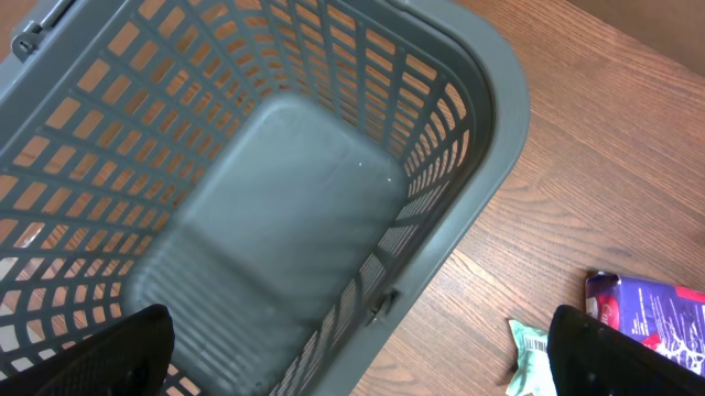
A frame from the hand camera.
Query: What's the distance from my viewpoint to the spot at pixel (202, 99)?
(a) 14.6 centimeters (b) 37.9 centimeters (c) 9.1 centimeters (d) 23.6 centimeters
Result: b
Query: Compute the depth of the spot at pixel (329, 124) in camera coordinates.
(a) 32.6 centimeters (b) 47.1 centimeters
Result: b
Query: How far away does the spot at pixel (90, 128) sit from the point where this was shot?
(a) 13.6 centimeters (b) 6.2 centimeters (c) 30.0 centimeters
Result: c
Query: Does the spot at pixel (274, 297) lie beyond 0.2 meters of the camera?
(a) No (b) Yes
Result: b
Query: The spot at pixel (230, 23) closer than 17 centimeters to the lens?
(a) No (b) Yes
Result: a
